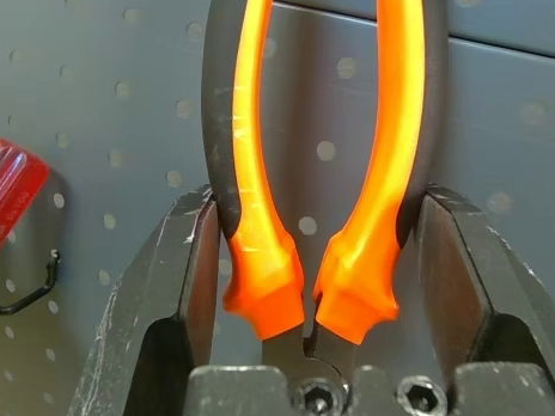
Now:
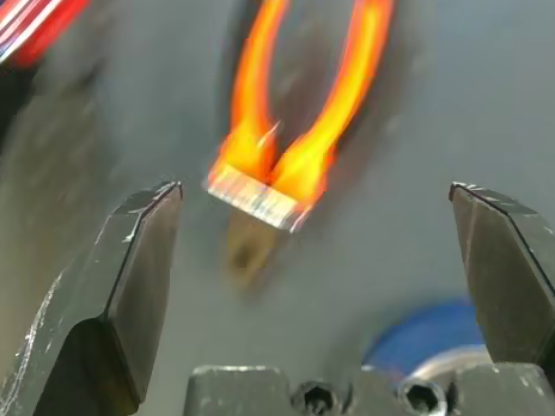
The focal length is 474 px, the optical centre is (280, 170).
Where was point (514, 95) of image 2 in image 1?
out of view
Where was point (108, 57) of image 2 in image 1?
[75, 232]
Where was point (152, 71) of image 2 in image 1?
[128, 250]
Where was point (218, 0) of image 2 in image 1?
[198, 169]
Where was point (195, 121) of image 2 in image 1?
hidden
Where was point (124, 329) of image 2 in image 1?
on the gripper
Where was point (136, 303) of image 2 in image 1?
on the gripper
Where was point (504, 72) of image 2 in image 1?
out of view
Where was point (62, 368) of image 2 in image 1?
on the gripper
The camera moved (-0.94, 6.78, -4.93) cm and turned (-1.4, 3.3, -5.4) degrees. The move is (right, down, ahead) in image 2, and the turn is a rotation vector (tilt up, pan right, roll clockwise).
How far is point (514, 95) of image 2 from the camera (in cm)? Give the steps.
Match in image 1: out of view, so can't triangulate
Depth ≈ 17.5 cm
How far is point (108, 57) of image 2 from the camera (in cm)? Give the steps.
Match in image 1: (75, 232)
Lens distortion: small
Corrected for the turn = (75, 232) rotated by (1.4, -3.3, 5.4) degrees = (38, 200)
Parallax in y = 200 - 57 = 143 px
Pixels from centre = 200 - 170 = 30 px
Depth = (focal length × move down - pixels from centre × move ahead) / parallax = (474 × 6.78 - 30 × (-4.93)) / 143 = (3213.72 - (-147.9)) / 143 = 3361.62 / 143 = 23.5 cm
